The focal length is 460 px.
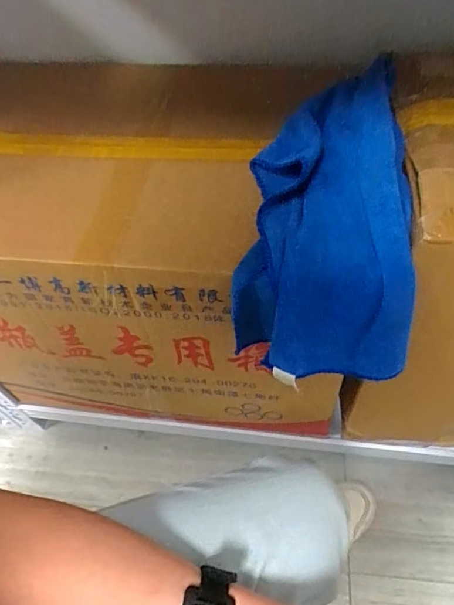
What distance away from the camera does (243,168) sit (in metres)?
0.548

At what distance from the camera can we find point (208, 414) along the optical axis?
782mm

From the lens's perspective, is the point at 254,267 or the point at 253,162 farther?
the point at 253,162

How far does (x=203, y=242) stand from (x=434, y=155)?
0.774ft

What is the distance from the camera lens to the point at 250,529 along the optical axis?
37.5cm

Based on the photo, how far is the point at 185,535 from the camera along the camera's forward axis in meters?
0.375

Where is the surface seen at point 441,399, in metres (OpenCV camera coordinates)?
(0.304, 0.138, 0.655)

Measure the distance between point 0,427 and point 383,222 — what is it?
2.981 feet

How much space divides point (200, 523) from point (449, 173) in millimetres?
366

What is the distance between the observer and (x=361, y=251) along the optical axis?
1.384 ft

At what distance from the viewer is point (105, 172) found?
1.917 feet

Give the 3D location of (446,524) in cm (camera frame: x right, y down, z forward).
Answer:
(40.9, 41.3, 86.0)

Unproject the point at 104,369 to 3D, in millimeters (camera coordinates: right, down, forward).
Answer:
(-181, 100, 686)

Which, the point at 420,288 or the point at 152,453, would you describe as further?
the point at 152,453

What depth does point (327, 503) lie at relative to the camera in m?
0.400

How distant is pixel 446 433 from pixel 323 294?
465mm

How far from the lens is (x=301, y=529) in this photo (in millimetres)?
381

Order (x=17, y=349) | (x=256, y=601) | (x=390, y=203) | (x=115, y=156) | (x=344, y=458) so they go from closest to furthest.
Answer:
1. (x=256, y=601)
2. (x=390, y=203)
3. (x=115, y=156)
4. (x=17, y=349)
5. (x=344, y=458)

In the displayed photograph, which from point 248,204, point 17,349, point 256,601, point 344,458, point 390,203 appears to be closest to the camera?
point 256,601

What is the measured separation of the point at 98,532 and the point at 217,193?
368 mm

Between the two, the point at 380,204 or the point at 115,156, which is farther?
the point at 115,156

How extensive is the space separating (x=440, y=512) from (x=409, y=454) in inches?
6.11

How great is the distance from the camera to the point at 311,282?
44.1 cm
